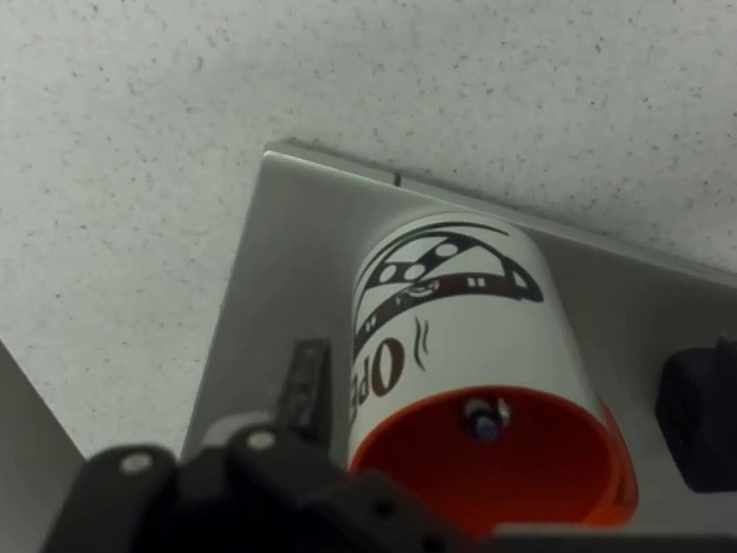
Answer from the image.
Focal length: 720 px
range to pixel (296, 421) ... 4.9 inches
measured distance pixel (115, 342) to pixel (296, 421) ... 9.2 inches
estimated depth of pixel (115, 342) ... 13.2 inches
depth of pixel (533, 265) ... 10.1 inches
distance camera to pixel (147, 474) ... 4.2 inches
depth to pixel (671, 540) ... 3.7 inches
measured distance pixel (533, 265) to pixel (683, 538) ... 6.6 inches
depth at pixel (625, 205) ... 11.5 inches
